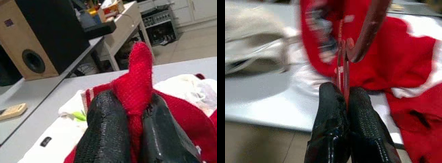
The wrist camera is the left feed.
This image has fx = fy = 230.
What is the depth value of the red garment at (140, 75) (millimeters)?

approx. 72 millimeters

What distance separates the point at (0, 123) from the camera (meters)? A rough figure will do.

approx. 0.73 meters

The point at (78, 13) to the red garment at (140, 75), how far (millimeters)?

approx. 1134 millimeters

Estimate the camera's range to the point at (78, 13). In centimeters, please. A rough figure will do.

approx. 114 centimeters

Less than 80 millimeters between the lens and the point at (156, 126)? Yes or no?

yes

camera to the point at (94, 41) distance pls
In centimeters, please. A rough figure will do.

approx. 105 centimeters

